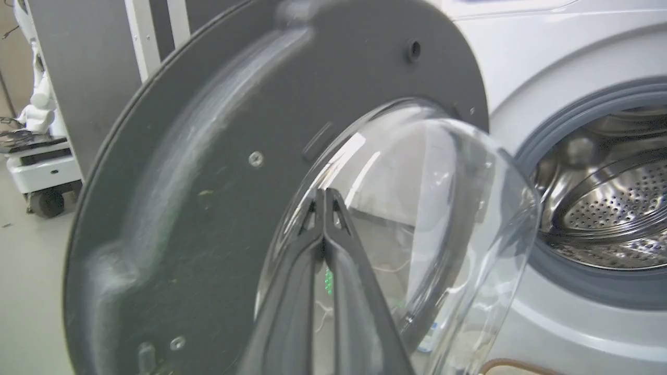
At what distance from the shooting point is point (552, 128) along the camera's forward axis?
354 mm

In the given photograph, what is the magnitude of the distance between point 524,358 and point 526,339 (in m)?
0.044

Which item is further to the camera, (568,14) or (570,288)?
(570,288)

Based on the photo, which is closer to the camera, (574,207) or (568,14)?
(568,14)

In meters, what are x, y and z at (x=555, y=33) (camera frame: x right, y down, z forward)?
(0.288, -0.192, 0.306)

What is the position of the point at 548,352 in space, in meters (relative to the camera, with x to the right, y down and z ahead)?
(0.401, 0.311, 0.441)

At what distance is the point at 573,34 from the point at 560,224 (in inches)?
11.02

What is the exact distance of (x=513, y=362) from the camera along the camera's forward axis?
0.464m

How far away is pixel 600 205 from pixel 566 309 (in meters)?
0.190

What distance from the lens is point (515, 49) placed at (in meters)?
0.335

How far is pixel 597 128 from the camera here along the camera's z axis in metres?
0.328

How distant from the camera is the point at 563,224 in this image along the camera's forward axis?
39.4cm

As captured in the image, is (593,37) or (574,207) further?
(574,207)

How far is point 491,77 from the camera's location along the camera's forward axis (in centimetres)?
36.0

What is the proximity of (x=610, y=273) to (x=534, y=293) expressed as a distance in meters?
0.115

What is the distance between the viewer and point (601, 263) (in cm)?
38.1

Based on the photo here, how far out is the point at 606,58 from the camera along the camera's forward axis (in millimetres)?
295
